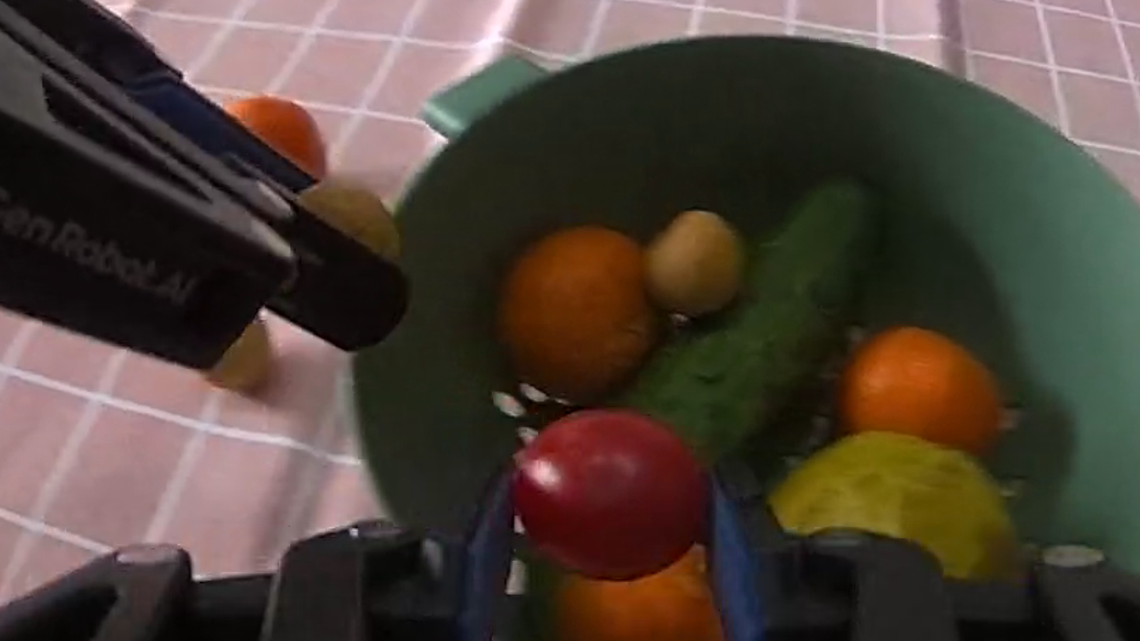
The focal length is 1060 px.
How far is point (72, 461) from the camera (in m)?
0.277
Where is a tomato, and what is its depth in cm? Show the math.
Pixel: (612, 493)
Edges: (612, 409), (612, 581)
Apparent size = 581 - 409 = 172 px
True size ≈ 2.3 cm
Depth = focal length · true size / apparent size = 1060 · 2.3 / 172 = 14.2 cm
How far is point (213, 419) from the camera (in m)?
0.290
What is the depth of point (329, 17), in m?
0.422
